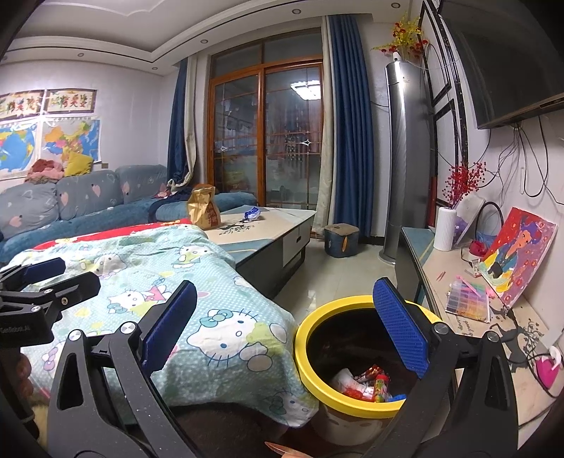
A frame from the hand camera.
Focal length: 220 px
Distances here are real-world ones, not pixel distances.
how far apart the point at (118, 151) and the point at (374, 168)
around 3.38 m
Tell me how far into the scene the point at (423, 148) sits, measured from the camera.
around 1.44 m
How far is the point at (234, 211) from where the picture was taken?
around 1.77 m
